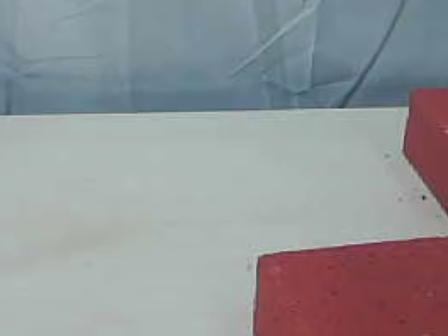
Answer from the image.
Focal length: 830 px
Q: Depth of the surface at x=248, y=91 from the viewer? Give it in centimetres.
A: About 73.7 centimetres
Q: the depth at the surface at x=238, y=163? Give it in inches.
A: About 24.1 inches
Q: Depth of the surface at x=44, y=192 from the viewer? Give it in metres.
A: About 0.563 metres
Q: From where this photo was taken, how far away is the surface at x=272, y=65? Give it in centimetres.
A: About 72.8 centimetres
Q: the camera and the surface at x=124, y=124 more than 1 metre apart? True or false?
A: False
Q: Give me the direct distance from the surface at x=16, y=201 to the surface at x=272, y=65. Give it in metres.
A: About 0.274 metres
